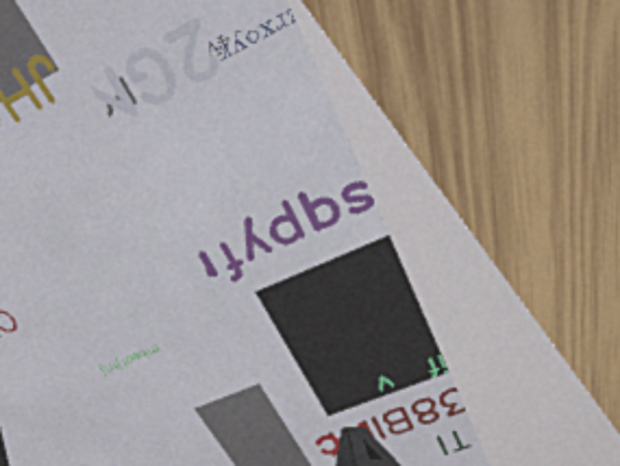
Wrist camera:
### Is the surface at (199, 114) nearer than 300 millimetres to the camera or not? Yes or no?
yes

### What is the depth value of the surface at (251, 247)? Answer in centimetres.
It's 15.4 centimetres away.

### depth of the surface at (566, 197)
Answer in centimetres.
Maybe 15.7 centimetres.

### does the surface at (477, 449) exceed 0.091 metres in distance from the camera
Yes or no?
yes

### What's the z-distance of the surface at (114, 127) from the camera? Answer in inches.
Its depth is about 5.5 inches.

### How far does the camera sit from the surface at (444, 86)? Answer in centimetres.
It's roughly 14.4 centimetres from the lens.

